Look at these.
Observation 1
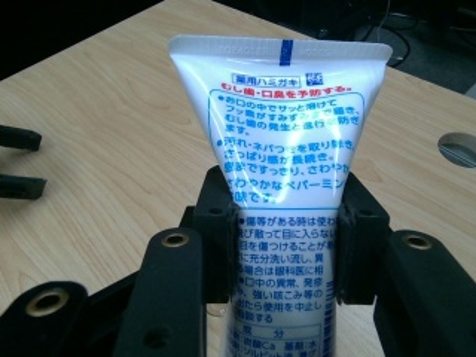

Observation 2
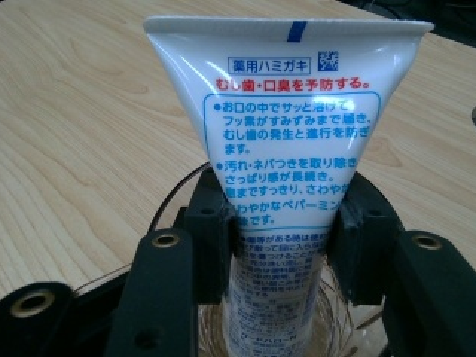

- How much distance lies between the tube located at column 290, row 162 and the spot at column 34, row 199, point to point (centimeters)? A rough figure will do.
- 23 centimeters
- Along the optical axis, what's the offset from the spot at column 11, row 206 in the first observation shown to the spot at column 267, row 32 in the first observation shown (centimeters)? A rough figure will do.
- 16 centimeters
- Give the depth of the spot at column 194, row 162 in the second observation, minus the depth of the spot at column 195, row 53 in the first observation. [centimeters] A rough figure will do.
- 16 centimeters
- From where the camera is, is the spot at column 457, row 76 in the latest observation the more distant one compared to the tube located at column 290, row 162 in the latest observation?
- yes
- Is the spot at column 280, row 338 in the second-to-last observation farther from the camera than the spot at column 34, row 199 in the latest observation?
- no
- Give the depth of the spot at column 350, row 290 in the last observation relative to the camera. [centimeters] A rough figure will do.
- 8 centimeters
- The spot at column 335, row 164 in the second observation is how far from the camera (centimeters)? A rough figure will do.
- 8 centimeters
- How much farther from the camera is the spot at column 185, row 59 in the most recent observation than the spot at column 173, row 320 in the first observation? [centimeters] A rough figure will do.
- 2 centimeters
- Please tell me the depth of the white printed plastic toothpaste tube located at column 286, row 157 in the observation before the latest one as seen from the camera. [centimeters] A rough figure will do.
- 8 centimeters
